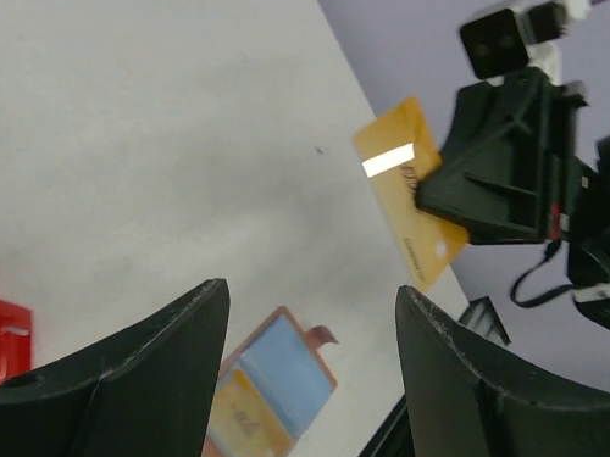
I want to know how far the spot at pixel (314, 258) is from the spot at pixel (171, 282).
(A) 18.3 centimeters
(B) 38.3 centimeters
A
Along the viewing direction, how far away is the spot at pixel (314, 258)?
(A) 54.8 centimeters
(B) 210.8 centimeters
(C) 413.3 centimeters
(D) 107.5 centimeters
A
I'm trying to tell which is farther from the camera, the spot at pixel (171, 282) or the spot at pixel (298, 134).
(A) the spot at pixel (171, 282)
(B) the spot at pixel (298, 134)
B
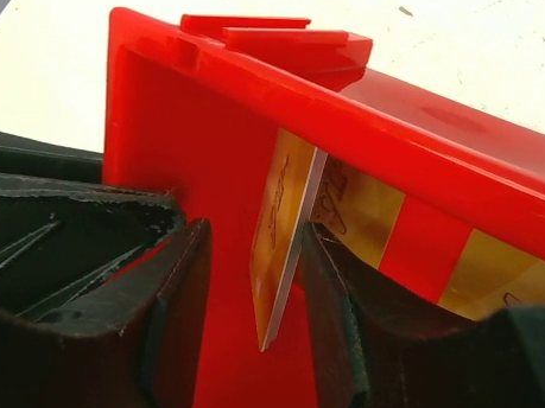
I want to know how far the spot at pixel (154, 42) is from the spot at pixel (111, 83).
2.1 centimeters.
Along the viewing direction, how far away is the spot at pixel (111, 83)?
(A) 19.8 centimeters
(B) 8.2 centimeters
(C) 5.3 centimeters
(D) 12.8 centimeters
D
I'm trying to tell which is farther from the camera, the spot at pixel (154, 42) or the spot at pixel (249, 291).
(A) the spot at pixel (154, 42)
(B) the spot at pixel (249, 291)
B
